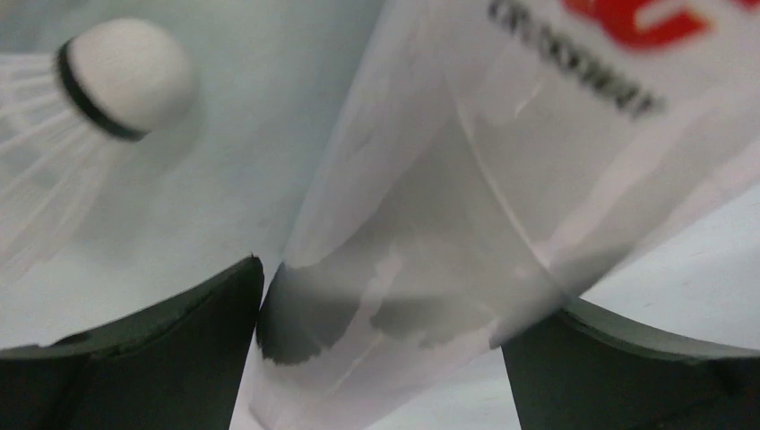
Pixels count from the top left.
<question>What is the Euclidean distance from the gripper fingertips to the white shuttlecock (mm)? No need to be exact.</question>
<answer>101 mm.</answer>
